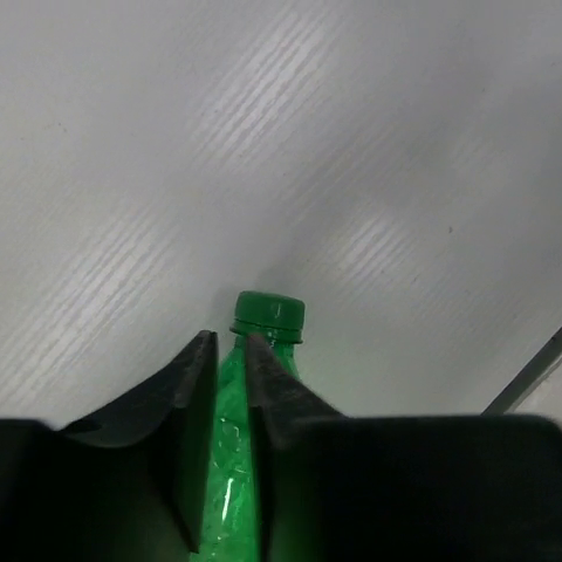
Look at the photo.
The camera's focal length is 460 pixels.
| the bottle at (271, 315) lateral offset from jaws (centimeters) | 1.7 to the right |
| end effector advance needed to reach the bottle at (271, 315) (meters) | 0.030 |
